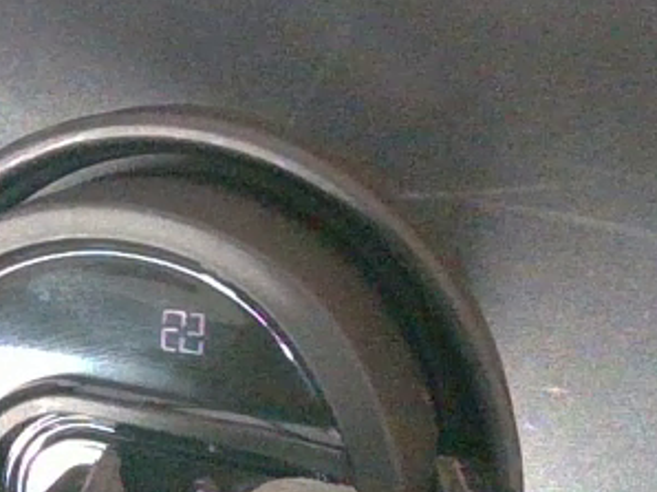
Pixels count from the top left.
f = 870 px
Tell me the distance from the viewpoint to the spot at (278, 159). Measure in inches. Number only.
3.8
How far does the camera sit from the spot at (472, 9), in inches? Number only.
7.2
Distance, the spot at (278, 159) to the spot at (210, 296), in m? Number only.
0.019
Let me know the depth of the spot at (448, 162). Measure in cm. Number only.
18.7
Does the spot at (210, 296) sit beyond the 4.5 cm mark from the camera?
yes
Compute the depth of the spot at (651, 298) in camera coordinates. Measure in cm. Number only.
18.1
